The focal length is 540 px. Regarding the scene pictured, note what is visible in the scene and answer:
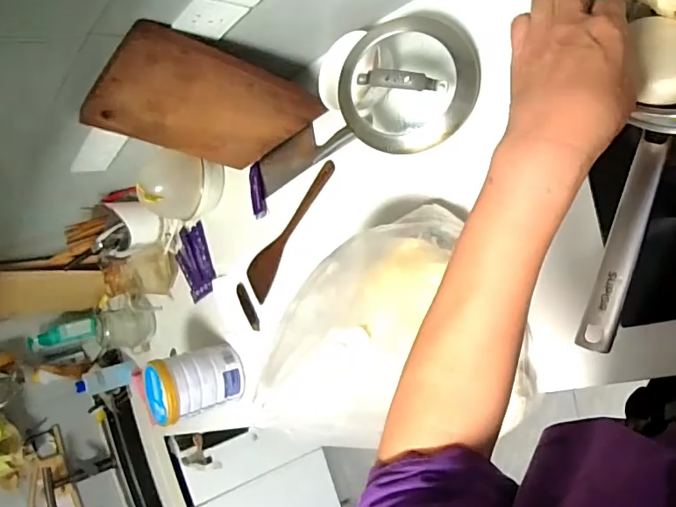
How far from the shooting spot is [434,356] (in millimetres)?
301

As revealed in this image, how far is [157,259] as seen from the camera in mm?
1333

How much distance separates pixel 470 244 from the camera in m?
0.29

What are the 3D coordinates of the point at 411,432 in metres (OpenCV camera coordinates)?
(0.041, 0.105, 0.303)

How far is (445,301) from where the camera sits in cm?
30.6

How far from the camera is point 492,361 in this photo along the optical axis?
29.3 centimetres

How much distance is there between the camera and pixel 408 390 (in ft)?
1.03

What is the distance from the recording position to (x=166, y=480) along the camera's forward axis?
1512mm

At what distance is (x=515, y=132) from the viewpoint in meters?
0.28

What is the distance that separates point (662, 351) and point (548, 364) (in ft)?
0.51

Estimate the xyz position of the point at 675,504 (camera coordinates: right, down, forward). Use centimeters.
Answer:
(15.0, 11.4, 19.0)

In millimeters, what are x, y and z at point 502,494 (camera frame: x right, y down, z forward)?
(89, 137, 274)

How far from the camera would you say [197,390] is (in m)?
1.01
